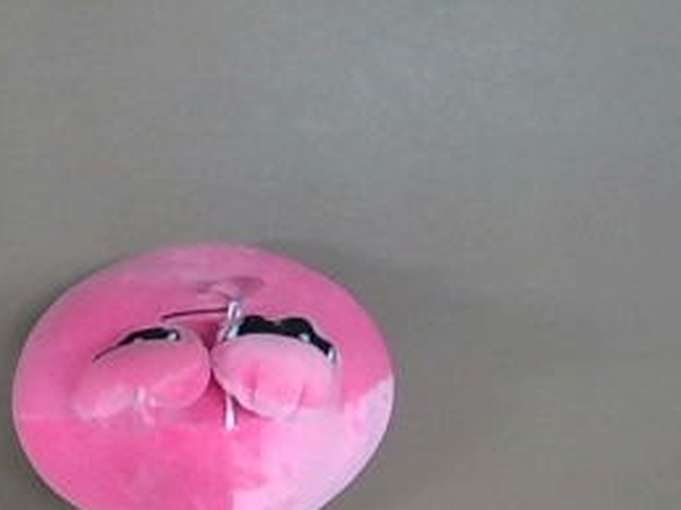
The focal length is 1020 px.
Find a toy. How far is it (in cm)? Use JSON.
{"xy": [203, 390], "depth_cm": 42.5}
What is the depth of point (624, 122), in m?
0.565
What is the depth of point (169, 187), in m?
0.573
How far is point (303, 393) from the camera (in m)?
0.409
